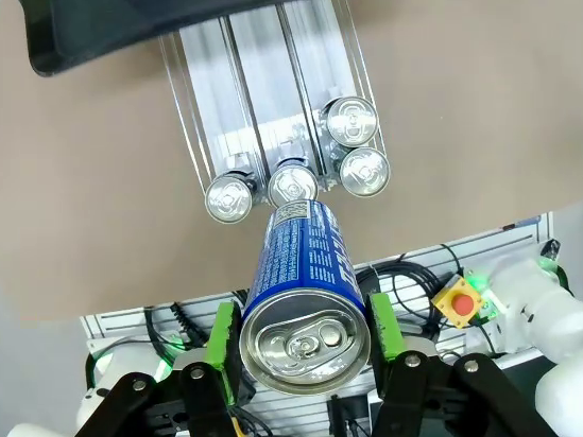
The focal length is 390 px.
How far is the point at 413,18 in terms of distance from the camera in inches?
18.58

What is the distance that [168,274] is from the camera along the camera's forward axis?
0.569 m

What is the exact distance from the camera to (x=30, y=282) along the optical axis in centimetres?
58.4

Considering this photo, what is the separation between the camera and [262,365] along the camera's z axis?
133mm

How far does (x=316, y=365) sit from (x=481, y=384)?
0.060 metres

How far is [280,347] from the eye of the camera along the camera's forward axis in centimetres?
13.1

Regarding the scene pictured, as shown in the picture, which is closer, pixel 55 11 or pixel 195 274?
pixel 55 11

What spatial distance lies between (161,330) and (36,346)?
60.54 inches

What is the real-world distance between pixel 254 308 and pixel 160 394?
0.044 meters

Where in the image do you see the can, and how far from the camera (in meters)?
[301, 285], 0.132 meters

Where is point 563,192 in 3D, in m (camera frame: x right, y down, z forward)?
(0.449, -0.041, 0.525)

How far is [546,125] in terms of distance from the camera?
501mm

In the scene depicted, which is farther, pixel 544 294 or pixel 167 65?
pixel 544 294

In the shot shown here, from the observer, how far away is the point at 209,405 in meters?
0.095

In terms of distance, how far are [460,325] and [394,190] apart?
313 millimetres

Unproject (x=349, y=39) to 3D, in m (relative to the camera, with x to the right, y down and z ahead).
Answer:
(0.081, -0.242, 0.481)

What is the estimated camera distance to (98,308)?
58.9cm

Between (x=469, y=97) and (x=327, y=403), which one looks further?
(x=327, y=403)
